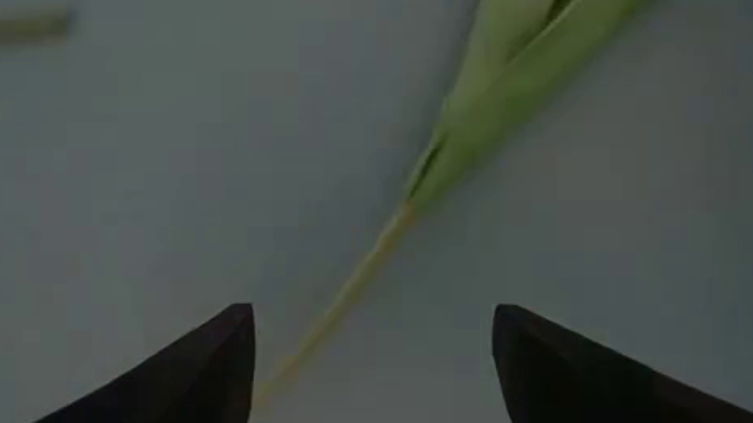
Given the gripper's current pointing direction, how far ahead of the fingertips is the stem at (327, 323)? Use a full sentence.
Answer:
In the gripper's forward direction, the gap from the tips to the stem at (327, 323) measures 3.7cm.
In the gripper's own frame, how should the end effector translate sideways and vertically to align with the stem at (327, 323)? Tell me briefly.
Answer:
Shift 1.1cm to the left and 2.1cm down.
